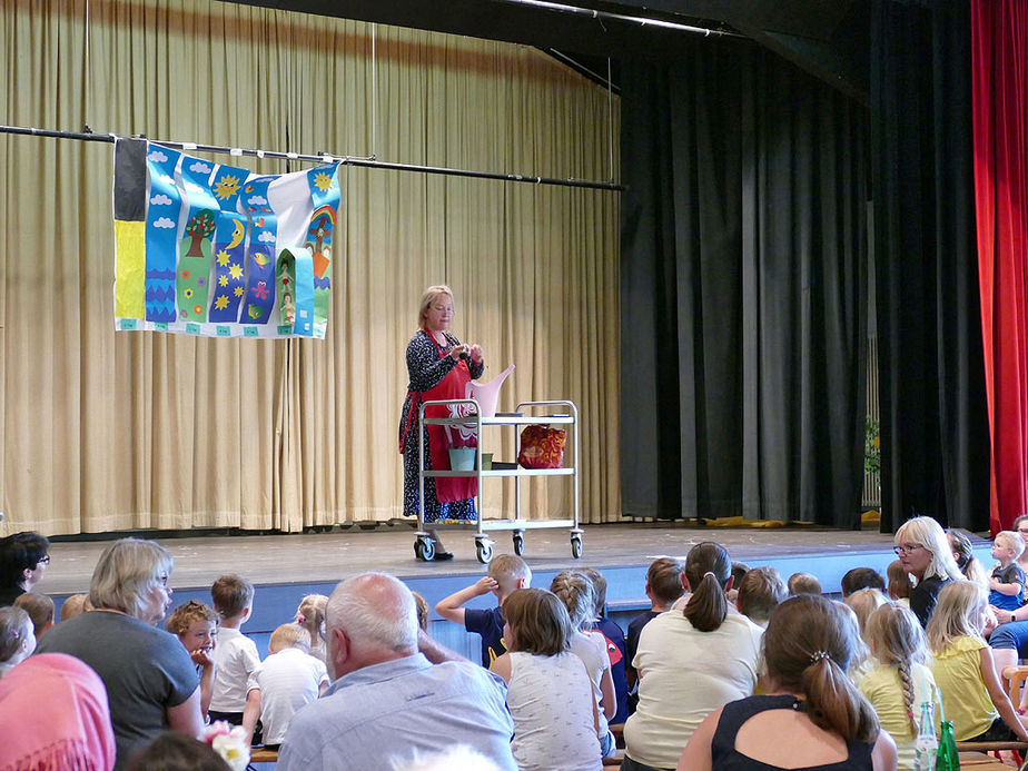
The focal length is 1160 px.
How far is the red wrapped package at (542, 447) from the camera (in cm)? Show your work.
Edge pixels: (519, 447), (565, 447)
Physical size: about 23.4 cm
Size in pixels = 565 - 519 = 46 px
Depth = focal length * physical size / size in pixels = 1160 * 23.4 / 46 = 590.1 cm
